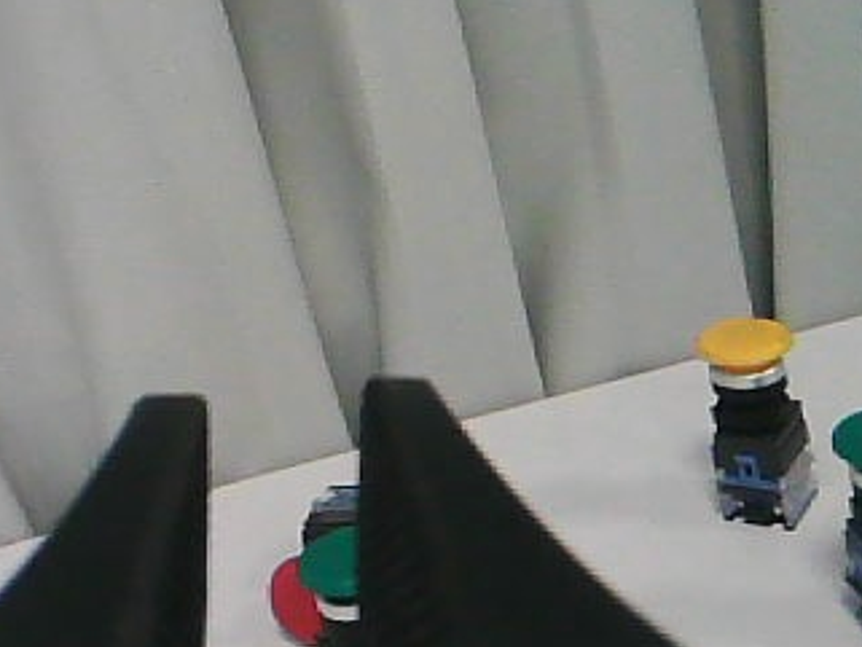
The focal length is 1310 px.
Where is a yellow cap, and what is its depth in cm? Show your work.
Pixel: (742, 347)
Edges: (699, 346), (790, 346)
Size in pixels = 790 - 699 = 91 px
Actual size ≈ 3.5 cm
Depth = focal length · actual size / size in pixels = 1310 · 3.5 / 91 = 50.4 cm
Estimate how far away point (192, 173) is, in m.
0.64
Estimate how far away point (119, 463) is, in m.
0.10
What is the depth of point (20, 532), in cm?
68.3
